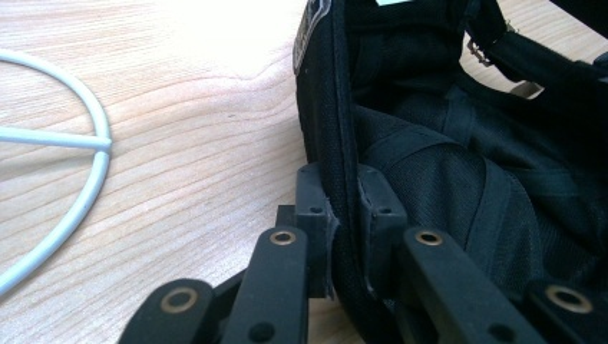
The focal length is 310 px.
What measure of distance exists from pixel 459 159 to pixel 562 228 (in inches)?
2.83

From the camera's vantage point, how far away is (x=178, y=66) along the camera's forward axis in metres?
0.172

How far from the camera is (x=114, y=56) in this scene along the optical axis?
166 millimetres

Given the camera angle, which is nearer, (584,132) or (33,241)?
(33,241)

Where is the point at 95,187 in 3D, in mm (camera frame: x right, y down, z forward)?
(-83, 6, 123)

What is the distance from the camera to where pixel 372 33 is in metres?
0.153

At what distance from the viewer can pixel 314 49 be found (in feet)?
0.288

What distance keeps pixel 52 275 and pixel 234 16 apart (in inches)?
6.90

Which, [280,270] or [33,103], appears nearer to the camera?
[280,270]

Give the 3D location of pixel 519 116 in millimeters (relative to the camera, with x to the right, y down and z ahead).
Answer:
(124, -31, 175)

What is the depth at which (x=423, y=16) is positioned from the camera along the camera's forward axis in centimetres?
15.9

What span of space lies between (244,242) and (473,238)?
0.278 feet

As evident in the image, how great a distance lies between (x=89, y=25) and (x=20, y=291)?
14.5cm

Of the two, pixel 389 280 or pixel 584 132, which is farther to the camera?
pixel 584 132

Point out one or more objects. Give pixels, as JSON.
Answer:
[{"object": "rack base ring", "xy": [96, 172]}]

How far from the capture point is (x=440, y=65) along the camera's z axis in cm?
17.7

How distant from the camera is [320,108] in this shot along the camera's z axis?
0.088 m

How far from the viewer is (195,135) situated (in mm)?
150
